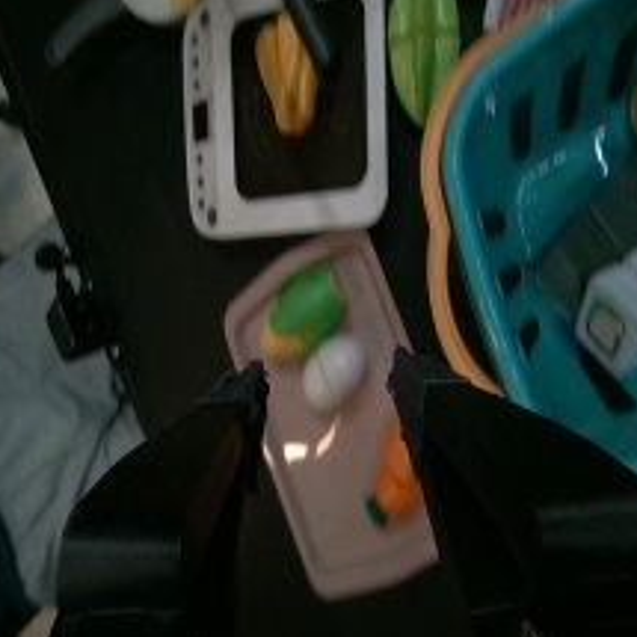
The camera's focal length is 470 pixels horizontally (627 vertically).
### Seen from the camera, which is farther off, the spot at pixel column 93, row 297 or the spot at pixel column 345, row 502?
The spot at pixel column 93, row 297

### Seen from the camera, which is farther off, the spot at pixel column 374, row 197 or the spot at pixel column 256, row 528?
The spot at pixel column 256, row 528

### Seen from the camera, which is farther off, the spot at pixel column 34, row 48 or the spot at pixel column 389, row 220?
The spot at pixel column 34, row 48

